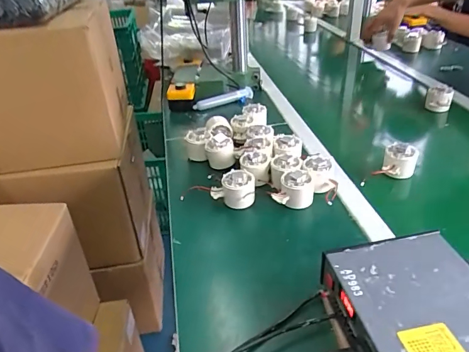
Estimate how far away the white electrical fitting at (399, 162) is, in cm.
70.0
